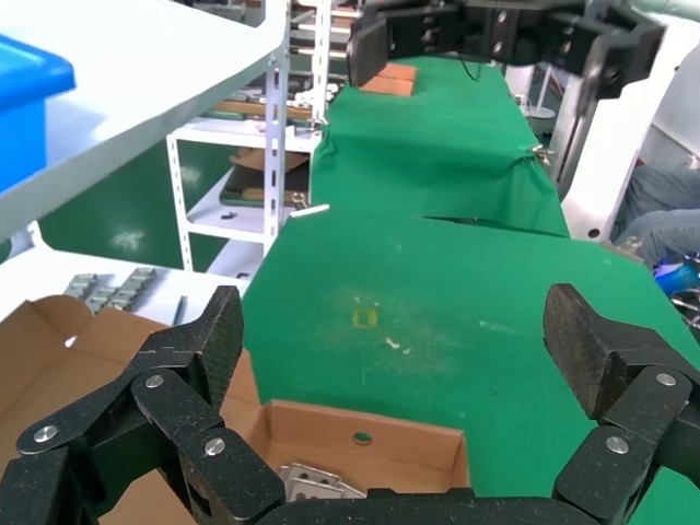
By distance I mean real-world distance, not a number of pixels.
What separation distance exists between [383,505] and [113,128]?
0.33 meters

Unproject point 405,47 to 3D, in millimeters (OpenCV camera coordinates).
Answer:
(30, -118, 262)

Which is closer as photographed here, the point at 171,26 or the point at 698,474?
the point at 698,474

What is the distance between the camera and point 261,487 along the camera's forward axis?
76 mm

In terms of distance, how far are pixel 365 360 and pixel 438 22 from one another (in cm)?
37.8

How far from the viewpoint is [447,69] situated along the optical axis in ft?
5.95

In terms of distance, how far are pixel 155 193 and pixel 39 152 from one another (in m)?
2.23

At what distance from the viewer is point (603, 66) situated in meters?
0.20

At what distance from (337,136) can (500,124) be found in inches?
18.58

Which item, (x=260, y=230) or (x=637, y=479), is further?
(x=260, y=230)

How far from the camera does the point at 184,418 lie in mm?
93

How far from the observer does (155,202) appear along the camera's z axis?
88.10 inches

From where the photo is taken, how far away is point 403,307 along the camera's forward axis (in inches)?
24.80

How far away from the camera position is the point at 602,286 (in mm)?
708

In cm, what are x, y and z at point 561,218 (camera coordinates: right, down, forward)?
(56.3, -11.7, 125.2)

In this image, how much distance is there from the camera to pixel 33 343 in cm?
38.6

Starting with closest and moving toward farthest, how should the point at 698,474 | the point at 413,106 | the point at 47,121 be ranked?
the point at 698,474 < the point at 47,121 < the point at 413,106
